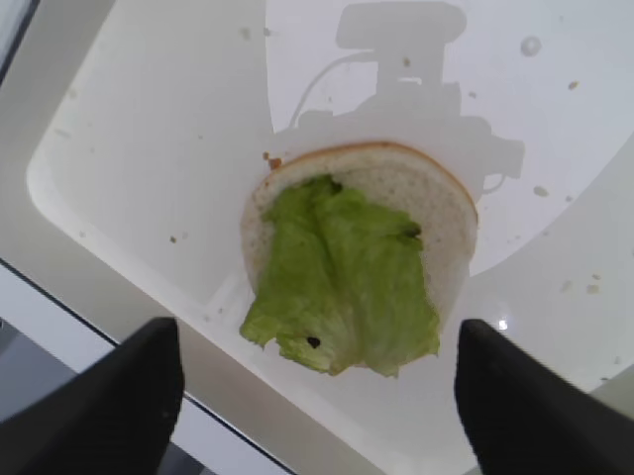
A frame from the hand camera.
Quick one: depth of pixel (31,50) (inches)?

6.4 in

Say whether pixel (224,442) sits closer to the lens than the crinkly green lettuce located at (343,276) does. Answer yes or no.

No

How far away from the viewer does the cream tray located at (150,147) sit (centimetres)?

18.8 cm

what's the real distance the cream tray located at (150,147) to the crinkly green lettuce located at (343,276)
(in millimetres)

91 mm

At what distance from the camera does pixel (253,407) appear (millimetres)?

215 mm

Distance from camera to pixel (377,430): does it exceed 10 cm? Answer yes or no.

Yes

